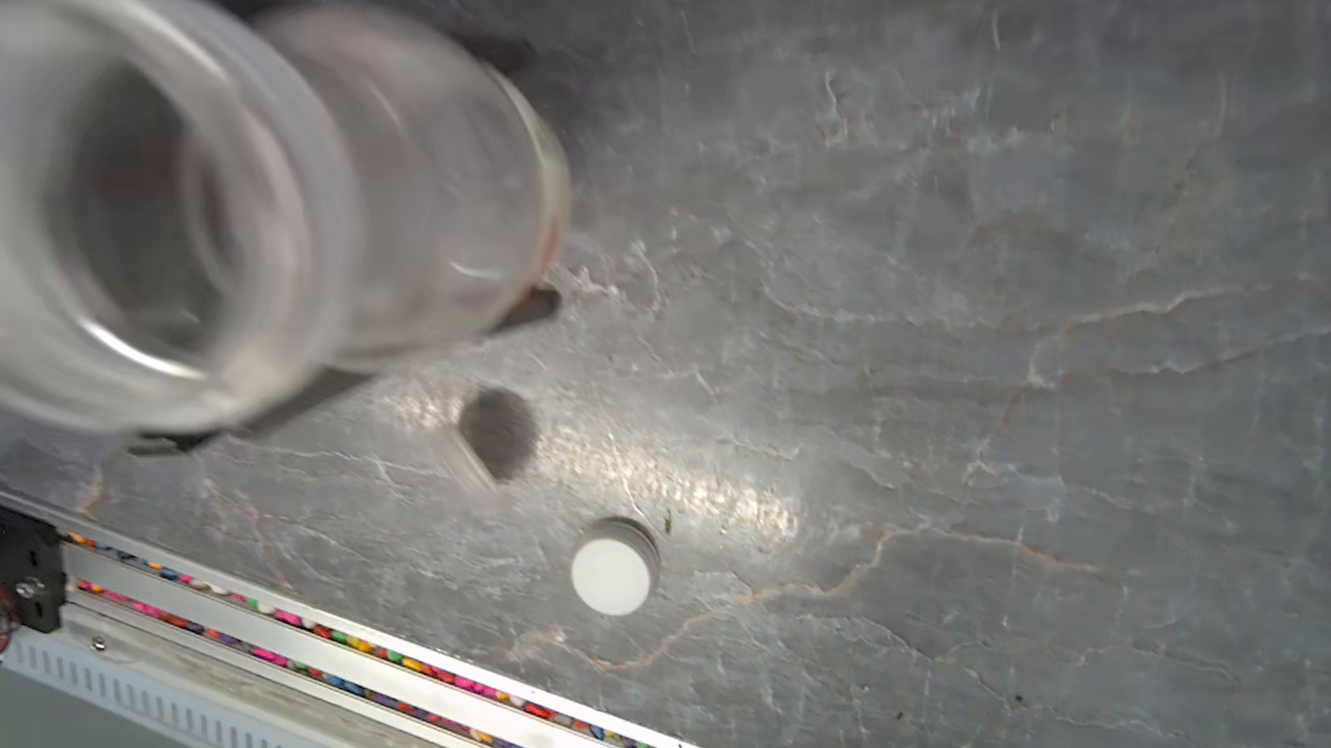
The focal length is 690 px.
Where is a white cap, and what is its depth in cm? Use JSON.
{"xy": [618, 564], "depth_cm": 30.8}
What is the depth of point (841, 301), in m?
0.263
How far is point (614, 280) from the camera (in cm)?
28.2
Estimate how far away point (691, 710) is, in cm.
33.5
